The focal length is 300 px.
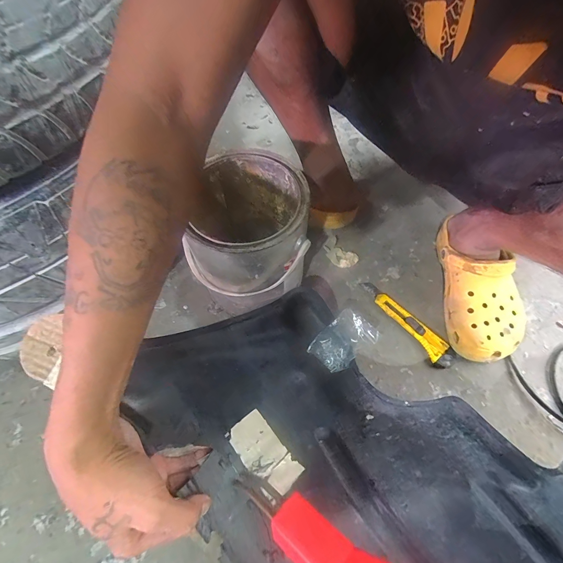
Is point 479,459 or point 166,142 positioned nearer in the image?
point 166,142

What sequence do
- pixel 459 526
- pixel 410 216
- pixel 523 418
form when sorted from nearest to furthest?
1. pixel 459 526
2. pixel 523 418
3. pixel 410 216

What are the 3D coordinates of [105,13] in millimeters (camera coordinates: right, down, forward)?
(-165, -253, 282)

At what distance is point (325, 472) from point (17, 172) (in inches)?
16.56

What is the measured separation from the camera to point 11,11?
21.9cm

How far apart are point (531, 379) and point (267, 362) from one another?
1.275ft

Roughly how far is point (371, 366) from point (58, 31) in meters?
0.51

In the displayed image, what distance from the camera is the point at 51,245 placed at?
32.8cm

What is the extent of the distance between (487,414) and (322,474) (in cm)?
26.3

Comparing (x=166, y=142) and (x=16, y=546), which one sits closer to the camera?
(x=166, y=142)

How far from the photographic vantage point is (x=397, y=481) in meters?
0.29

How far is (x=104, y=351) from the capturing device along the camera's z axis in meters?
0.20

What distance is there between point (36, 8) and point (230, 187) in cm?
25.7

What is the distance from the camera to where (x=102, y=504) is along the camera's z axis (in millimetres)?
198

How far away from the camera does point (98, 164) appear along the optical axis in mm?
179

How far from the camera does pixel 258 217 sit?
50.5 cm

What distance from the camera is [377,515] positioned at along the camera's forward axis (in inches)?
11.02

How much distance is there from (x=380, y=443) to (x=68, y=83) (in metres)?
0.47

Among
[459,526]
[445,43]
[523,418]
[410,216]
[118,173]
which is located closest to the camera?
[118,173]

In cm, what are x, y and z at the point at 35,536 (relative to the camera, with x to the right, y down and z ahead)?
(-29.2, 30.3, 35.6)

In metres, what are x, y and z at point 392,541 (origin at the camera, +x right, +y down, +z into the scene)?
(0.100, 0.234, 0.270)

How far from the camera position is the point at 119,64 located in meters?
0.17

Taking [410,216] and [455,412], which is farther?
[410,216]
